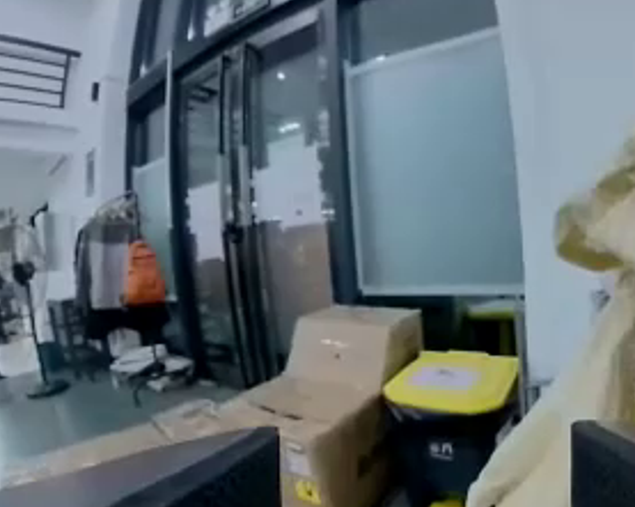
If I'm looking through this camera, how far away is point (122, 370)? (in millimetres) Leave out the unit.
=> 2617
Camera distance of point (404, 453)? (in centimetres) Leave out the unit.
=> 101.4
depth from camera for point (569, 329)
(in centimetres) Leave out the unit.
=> 91.4
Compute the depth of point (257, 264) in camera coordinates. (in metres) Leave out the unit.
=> 2.246
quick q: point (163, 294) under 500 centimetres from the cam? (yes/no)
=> Yes.
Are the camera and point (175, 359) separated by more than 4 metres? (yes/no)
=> No.
